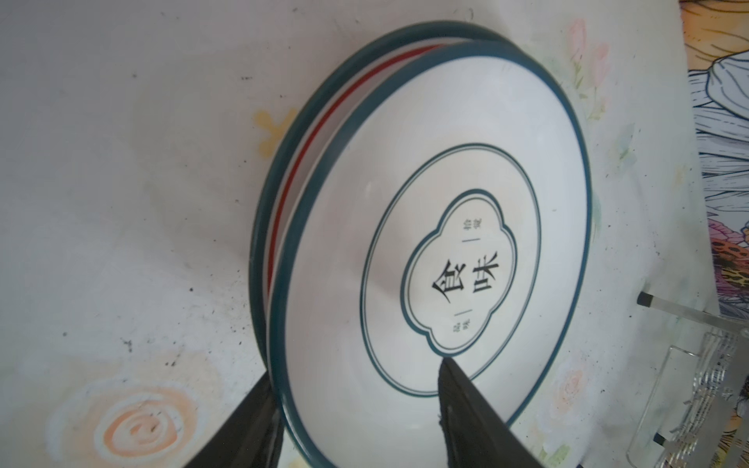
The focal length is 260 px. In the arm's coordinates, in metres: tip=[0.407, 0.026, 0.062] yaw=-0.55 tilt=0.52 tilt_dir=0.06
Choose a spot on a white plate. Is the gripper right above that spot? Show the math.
White plate: at (435, 249)
Spot straight below the gripper: (346, 352)
Gap right in the picture ≈ 0.049 m
Gap up in the picture ≈ 0.033 m
Picture right, in the arm's axes = (cos(yaw), sin(yaw)) = (cos(-0.55), sin(-0.55)) = (0.853, -0.523)
Picture up, in the arm's axes = (-sin(yaw), cos(yaw)) = (0.523, 0.853)
Move = gap right × picture right + gap up × picture up = 0.049 × (0.853, -0.523) + 0.033 × (0.523, 0.853) = (0.059, 0.003) m
New position = tip + move = (0.407, 0.026) + (0.059, 0.003) = (0.466, 0.029) m
Length of the move = √(0.059² + 0.003²) = 0.059 m
Lined up (within 0.02 m)? 0.059 ≥ 0.02, so no
